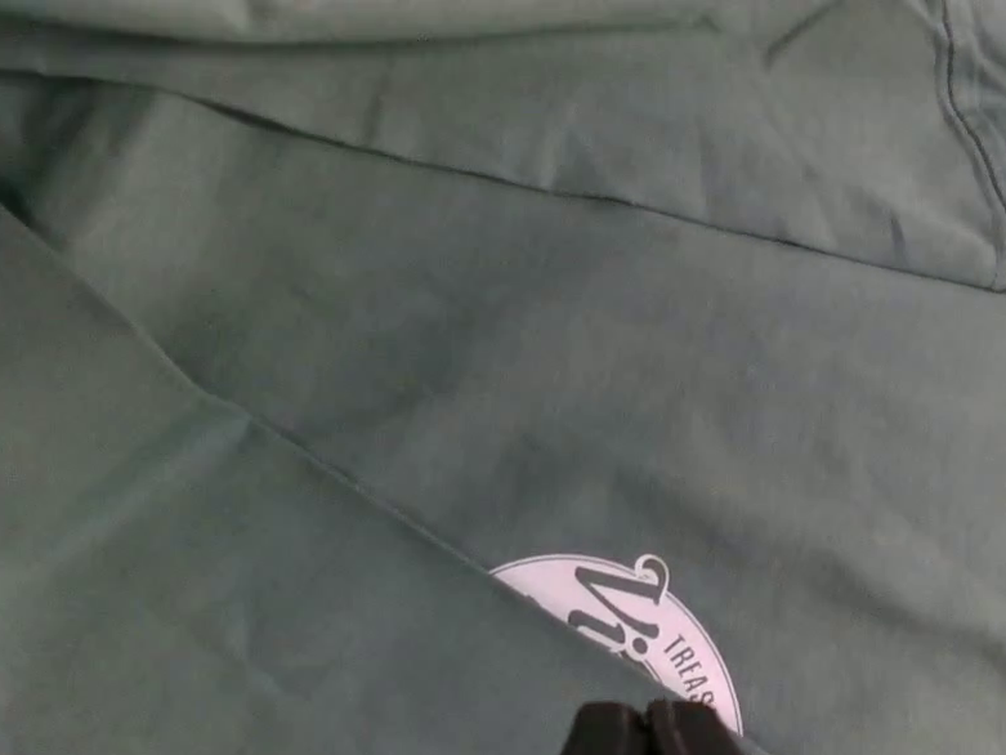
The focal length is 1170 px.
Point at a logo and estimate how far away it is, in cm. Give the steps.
Location: (608, 597)
Endpoints: (615, 654), (668, 569)
Span in pixels = sqrt((668 - 615)^2 + (654 - 569)^2) = 100 px
True span ≈ 2.4 cm
Distance = focal length * true span / span in pixels = 1170 * 2.4 / 100 = 28.1 cm
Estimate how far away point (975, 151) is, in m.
0.34
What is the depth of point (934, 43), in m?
0.35
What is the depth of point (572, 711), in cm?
26.0
